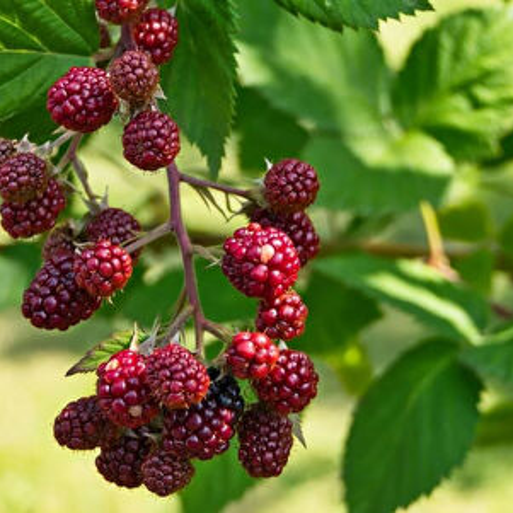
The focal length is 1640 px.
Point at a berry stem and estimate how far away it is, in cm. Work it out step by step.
Position in the image: (186, 254)
Opposite edges: (171, 164), (201, 357)
Apparent span = sqrt((201 - 171)^2 + (357 - 164)^2) = 195 px
True span: about 4.8 cm
Distance from the camera = focal length * true span / apparent span = 1640 * 4.8 / 195 = 40.4 cm
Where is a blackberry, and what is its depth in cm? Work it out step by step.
Position in the image: (57, 297)
Opposite edges: (55, 328), (60, 254)
Apparent span = sqrt((60 - 55)^2 + (328 - 254)^2) = 74 px
True span: about 1.8 cm
Distance from the camera = focal length * true span / apparent span = 1640 * 1.8 / 74 = 39.9 cm
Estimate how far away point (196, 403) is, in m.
0.38
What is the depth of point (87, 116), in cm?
39.5
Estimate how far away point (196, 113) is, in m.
0.44
